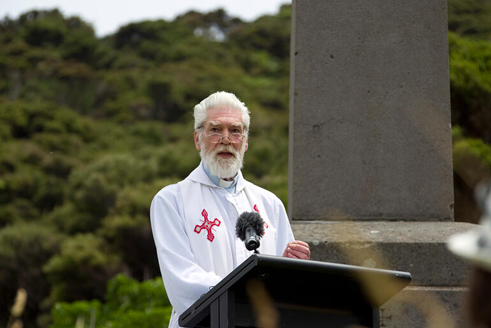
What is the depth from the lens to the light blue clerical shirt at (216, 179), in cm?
678.5
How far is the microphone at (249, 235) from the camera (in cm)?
509.8
